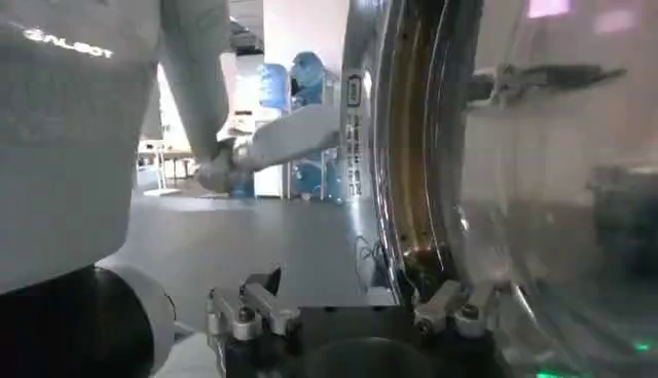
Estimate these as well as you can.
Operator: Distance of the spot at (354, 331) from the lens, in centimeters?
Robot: 14.1 cm
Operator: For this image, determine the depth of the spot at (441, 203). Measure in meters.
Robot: 0.214 m
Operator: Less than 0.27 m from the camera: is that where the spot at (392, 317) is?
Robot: Yes
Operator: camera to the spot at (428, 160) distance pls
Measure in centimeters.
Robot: 21.5 cm
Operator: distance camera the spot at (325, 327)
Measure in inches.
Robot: 5.6 in
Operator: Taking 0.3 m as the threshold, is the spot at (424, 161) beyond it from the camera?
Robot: No
